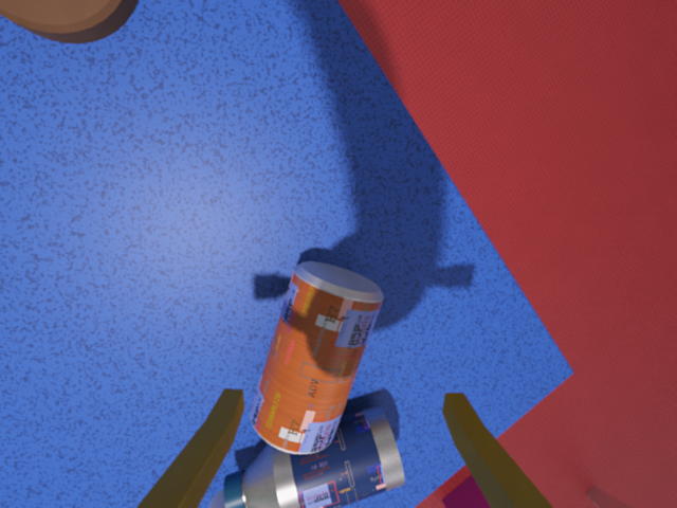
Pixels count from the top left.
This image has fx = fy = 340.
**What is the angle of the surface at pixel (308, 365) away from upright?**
70 degrees.

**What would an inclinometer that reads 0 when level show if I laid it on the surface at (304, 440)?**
3 degrees.

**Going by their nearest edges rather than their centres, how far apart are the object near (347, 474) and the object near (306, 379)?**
0.4 centimetres.

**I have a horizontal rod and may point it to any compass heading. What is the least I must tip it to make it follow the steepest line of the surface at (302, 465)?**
54 degrees.

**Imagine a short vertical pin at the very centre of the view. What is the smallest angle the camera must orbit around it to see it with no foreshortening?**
72 degrees.

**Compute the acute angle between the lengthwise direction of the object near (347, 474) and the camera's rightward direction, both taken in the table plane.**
11 degrees.

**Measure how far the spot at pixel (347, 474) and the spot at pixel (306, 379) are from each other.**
9.2 centimetres.

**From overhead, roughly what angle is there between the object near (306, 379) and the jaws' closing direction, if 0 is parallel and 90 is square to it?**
73 degrees.

